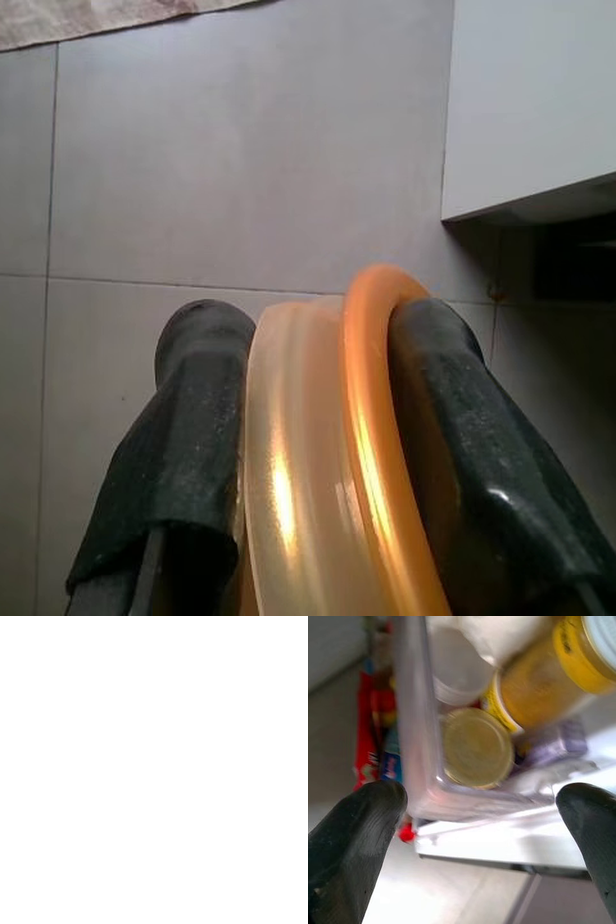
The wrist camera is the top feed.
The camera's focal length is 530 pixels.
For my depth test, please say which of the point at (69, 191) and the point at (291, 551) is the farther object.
point at (69, 191)
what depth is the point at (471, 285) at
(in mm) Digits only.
713
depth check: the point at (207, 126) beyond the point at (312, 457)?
yep
